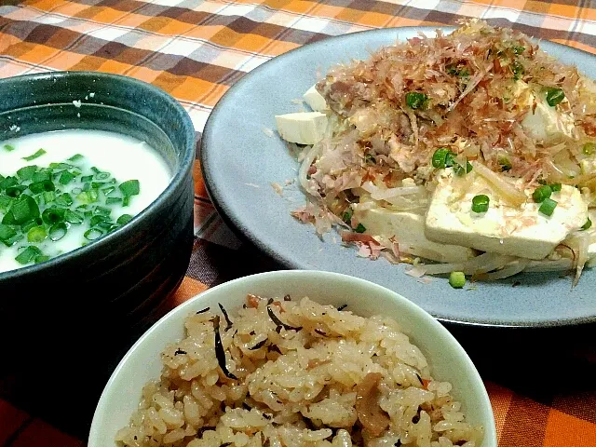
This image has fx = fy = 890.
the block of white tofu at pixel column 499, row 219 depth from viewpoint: 328mm
